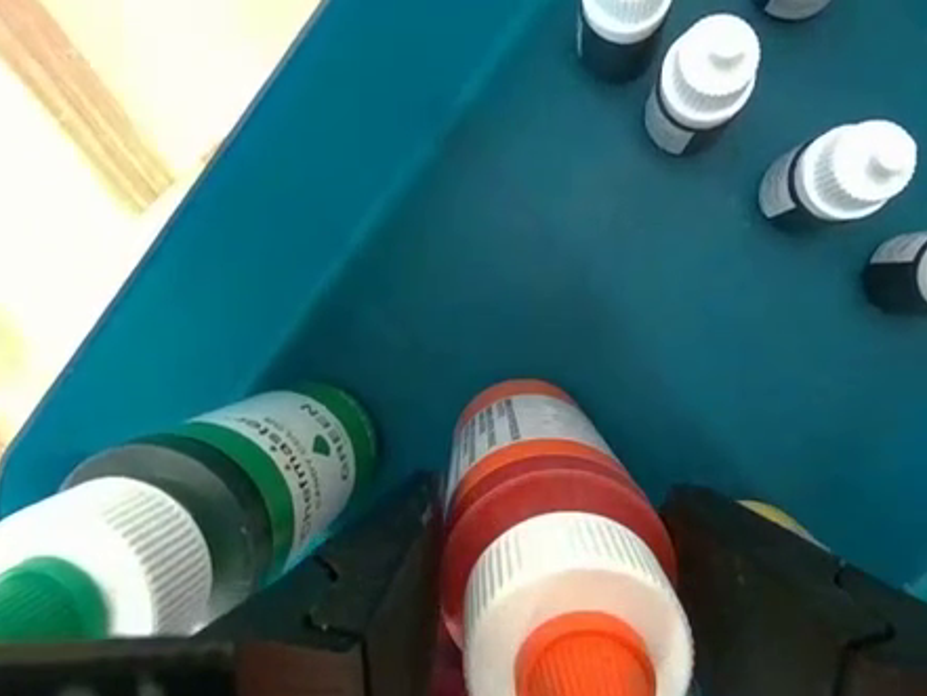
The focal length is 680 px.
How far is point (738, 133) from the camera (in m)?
0.162
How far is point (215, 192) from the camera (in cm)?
11.3
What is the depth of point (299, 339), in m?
0.178
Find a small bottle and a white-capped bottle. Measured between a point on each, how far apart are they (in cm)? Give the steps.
Small bottle: at (707, 76), depth ≈ 12.3 cm
White-capped bottle: at (837, 177), depth ≈ 12.3 cm
Offset in the image plane ≈ 3.0 cm
Depth offset = 12.3 - 12.3 = 0.0 cm
Total distance = √(offset in the image plane² + depth offset²) = √(3.0² + 0.0²) = 3.0 cm
